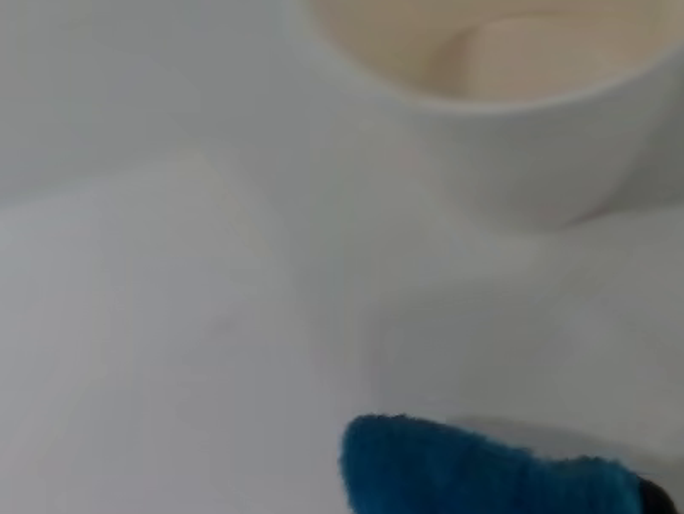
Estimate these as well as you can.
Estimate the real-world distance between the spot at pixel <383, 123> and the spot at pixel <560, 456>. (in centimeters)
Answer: 9.4
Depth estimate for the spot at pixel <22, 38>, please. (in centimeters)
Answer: 30.0
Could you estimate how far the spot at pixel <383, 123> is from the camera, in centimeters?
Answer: 26.6
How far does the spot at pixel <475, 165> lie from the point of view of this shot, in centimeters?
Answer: 22.6
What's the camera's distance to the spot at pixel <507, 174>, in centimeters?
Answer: 22.3
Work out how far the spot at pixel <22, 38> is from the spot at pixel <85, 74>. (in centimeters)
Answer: 2.5
